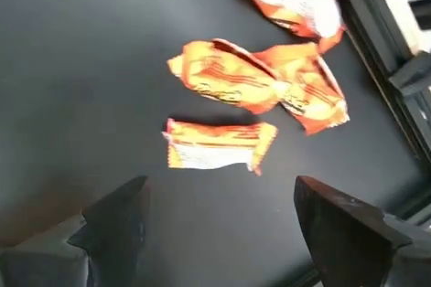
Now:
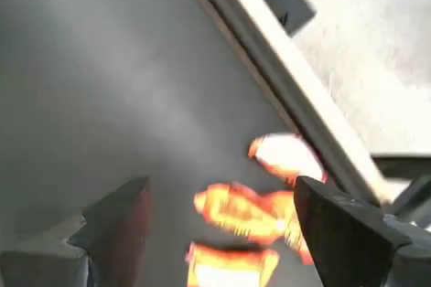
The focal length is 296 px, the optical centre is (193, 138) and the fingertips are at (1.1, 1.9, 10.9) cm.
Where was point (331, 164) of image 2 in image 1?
out of view
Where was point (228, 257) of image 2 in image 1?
[214, 132]
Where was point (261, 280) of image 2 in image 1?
[255, 154]
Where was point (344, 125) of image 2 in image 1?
out of view
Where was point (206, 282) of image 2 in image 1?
[190, 160]
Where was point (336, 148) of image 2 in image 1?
out of view
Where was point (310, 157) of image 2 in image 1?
out of view
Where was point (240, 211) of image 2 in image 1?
[227, 74]
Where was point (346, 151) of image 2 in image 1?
out of view
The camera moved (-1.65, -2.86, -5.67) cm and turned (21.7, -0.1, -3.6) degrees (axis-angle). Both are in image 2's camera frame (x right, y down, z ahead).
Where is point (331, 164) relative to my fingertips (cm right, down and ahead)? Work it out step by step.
Match in image 1: out of view, so can't triangulate
Depth by eye ≈ 26.2 cm
Right of the camera = (x - centre x) × depth / focal length = (331 - 193) × 26.2 / 296 = 12.2 cm
Down from the camera = (y - centre y) × depth / focal length = (164 - 138) × 26.2 / 296 = 2.3 cm
From the fingertips = (right, down, depth) - fingertips = (12.2, 2.3, 26.2) - (1.1, 1.9, 10.9) = (11.1, 0.4, 15.3) cm
Between the fingers? no
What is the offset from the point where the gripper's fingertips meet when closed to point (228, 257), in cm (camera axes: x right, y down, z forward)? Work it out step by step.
Match in image 1: (214, 132)
Lens distortion: small
Corrected for the turn = (214, 132) rotated by (-21.7, 0.1, 3.6) degrees = (213, 250)
Disparity in x = 213 - 228 = -15 px
Pixels from centre = 213 - 193 = 20 px
Depth = (focal length × move right - pixels from centre × move ahead) / disparity = (296 × (-1.65) - 20 × (-5.67)) / (-15) = (-488.4 - (-113.4)) / (-15) = -375 / (-15) = 25.0 cm
Right of the camera ≈ 2.9 cm
Down from the camera ≈ 10.2 cm
From the fingertips = (right, down, depth) - fingertips = (2.9, 10.2, 25.0) - (1.1, 1.9, 10.9) = (1.8, 8.3, 14.1) cm
Between the fingers? no
